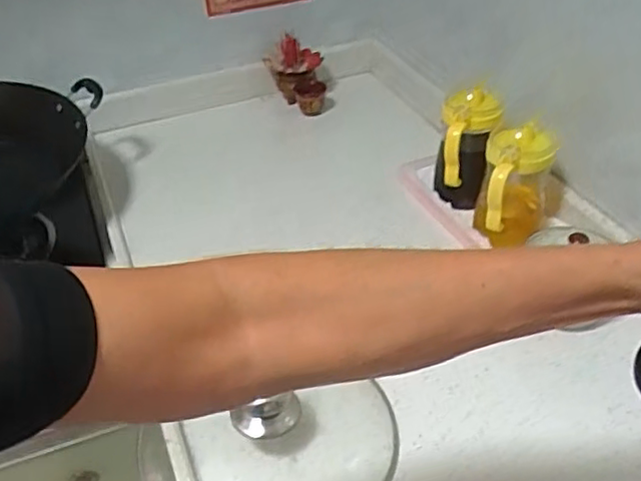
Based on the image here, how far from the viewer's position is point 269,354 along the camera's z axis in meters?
0.306

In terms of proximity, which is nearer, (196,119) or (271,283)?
(271,283)

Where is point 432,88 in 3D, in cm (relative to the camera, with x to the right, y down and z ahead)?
(20.3, -27.5, 122.1)

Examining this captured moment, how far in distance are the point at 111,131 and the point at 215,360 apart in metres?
0.979

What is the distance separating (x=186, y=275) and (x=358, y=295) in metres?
0.081

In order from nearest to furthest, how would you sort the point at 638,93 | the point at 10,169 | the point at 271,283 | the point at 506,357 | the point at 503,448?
1. the point at 271,283
2. the point at 503,448
3. the point at 506,357
4. the point at 638,93
5. the point at 10,169

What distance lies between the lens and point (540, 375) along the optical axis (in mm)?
695

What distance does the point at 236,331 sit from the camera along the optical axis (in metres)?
0.303

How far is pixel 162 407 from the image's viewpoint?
29.4 cm

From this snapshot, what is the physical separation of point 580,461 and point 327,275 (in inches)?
17.33

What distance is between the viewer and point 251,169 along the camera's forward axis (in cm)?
130.2

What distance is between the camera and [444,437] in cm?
64.2

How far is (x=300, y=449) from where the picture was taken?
2.072 feet

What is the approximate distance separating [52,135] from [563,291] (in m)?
0.925

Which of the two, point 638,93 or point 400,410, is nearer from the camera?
point 400,410

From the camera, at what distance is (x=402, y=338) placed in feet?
1.013

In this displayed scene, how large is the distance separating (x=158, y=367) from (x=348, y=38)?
1.198 m

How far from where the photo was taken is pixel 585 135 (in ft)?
2.804

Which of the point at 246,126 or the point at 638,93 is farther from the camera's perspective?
the point at 246,126

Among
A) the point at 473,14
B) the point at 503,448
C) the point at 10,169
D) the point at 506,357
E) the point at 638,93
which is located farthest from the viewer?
the point at 473,14

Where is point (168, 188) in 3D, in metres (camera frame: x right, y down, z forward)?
(-0.289, -0.097, 1.255)

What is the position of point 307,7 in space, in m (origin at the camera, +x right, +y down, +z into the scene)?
(-0.024, -0.434, 1.261)
